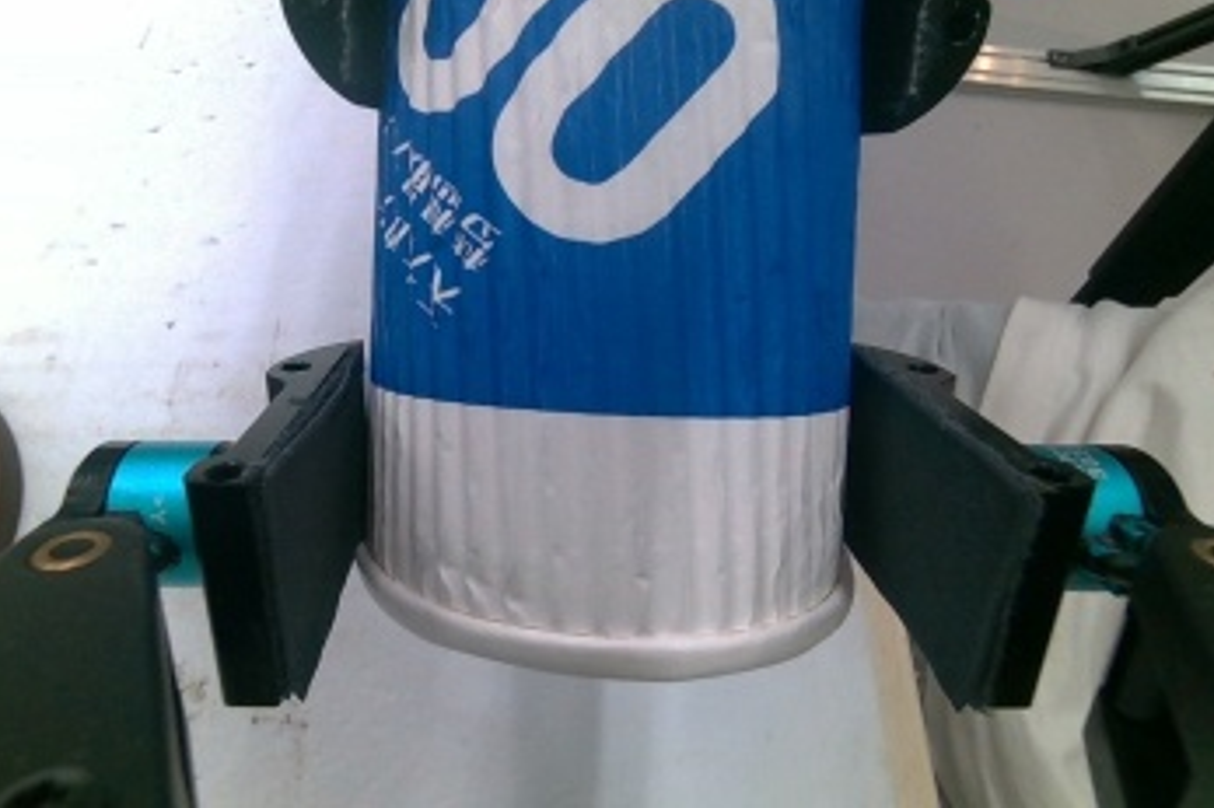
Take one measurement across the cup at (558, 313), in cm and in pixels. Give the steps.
Actual span ≈ 5.3 cm
Opposite edges: (377, 308), (849, 323)
Span in the image = √((849 − 377)² + (323 − 308)²) = 472 px
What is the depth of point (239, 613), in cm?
7.3
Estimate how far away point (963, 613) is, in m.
0.076
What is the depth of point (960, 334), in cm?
32.4
